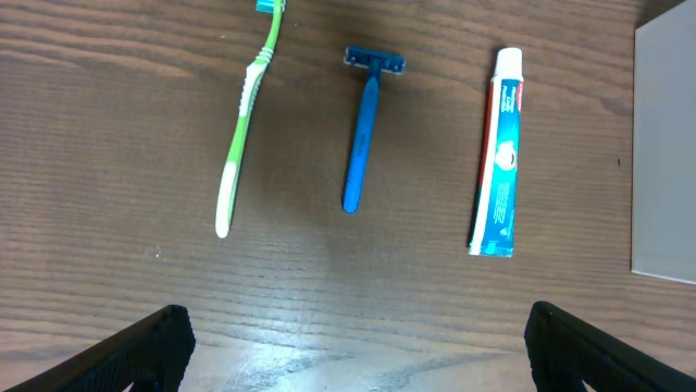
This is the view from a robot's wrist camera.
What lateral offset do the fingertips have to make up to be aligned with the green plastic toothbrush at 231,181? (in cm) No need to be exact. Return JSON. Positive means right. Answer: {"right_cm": -8}
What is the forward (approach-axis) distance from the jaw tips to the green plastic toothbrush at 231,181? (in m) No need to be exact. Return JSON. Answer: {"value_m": 0.14}
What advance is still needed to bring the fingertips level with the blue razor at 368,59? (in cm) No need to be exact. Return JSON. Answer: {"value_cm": 19}
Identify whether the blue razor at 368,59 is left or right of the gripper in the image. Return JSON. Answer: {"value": "right"}
